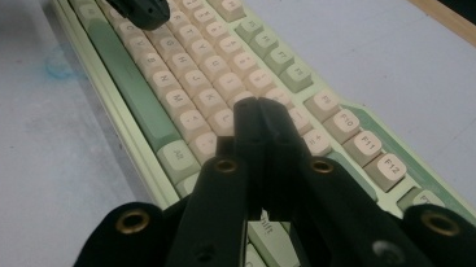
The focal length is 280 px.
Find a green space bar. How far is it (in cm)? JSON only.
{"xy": [148, 110], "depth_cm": 17.5}
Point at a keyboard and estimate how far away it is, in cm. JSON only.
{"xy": [173, 73], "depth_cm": 20.1}
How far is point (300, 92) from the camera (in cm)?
20.2
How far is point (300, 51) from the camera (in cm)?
27.5
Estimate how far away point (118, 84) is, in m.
0.188
